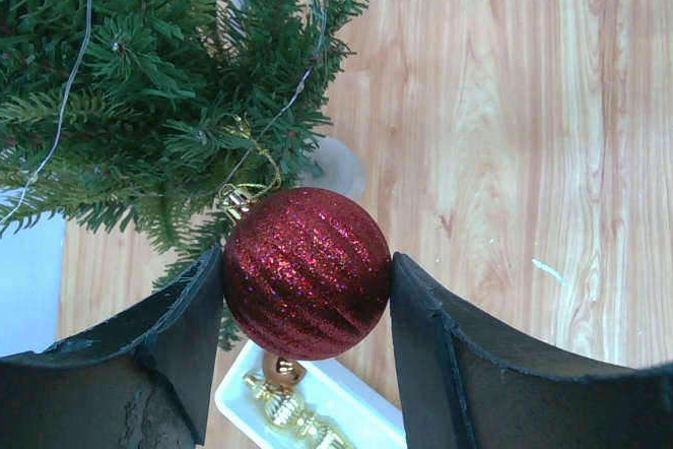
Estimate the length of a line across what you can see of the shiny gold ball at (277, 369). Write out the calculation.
Real span ~ 4.2 cm
Opposite edges: (262, 364), (301, 378)
Span in the image = sqrt((301 - 262)**2 + (378 - 364)**2) = 41 px
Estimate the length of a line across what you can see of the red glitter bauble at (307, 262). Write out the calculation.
Real span ~ 5.4 cm
Opposite edges: (307, 188), (307, 360)
Span in the image = 360 - 188 = 172 px
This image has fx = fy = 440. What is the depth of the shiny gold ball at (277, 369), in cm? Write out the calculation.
Depth = focal length * real span / span in the image = 440 * 4.2 / 41 = 45.1 cm
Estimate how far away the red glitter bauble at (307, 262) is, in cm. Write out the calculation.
Depth = focal length * real span / span in the image = 440 * 5.4 / 172 = 13.8 cm
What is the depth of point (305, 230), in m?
0.134
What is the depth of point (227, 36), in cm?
18.8
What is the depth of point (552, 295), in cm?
40.0
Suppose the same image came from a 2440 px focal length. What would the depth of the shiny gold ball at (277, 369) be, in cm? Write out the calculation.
Depth = focal length * real span / span in the image = 2440 * 4.2 / 41 = 250.0 cm
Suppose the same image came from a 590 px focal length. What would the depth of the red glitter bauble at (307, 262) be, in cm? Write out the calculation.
Depth = focal length * real span / span in the image = 590 * 5.4 / 172 = 18.5 cm
